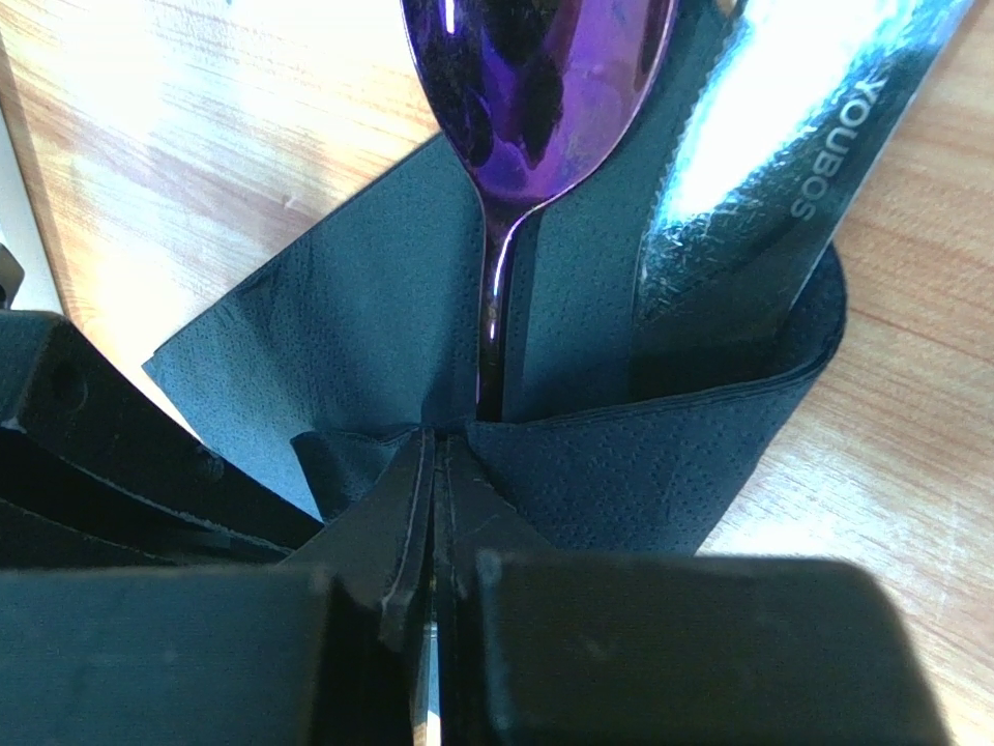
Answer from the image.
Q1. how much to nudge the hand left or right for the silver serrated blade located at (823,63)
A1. right 4cm

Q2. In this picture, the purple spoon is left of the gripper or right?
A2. right

